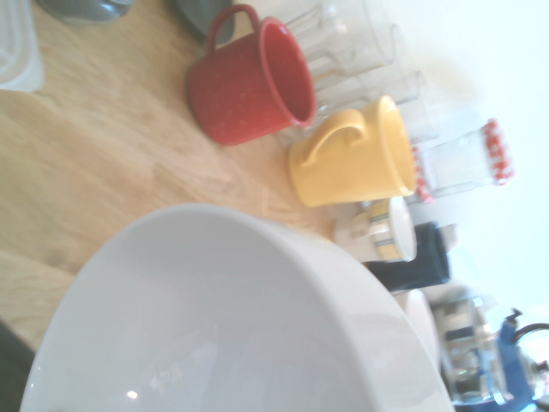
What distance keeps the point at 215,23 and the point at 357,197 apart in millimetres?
231

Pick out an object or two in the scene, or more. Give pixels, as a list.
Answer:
- bowl (232, 317)

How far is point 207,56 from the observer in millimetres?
423

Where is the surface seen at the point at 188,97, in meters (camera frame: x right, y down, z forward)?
(-0.072, -0.086, 0.429)

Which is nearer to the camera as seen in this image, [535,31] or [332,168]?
[332,168]

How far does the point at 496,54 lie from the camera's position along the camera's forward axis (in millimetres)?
651

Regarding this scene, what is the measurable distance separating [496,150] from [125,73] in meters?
0.525

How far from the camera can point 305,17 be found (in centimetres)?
55.0

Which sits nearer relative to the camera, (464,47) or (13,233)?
(13,233)

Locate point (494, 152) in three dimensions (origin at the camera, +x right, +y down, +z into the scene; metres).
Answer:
(0.295, -0.068, 0.708)

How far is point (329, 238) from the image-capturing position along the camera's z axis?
61.3 centimetres

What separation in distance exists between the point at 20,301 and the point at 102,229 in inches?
2.73

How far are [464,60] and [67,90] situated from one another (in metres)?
0.515

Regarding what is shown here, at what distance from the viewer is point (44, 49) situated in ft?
1.016

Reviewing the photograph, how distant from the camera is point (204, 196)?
418mm

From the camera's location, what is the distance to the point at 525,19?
24.06 inches

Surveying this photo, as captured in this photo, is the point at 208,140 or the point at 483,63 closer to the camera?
the point at 208,140

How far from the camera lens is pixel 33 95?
11.68 inches
